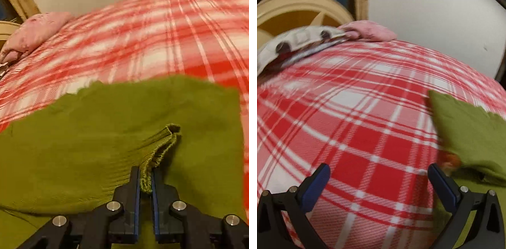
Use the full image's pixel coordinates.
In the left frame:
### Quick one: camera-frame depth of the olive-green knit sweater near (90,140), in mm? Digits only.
184

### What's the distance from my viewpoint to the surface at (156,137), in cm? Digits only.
14.8

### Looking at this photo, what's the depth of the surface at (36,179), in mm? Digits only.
179

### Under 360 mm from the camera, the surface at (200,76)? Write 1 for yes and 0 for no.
1

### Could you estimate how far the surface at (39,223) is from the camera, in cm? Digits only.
14.2

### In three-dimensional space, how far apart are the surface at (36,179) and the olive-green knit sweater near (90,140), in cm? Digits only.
8.2

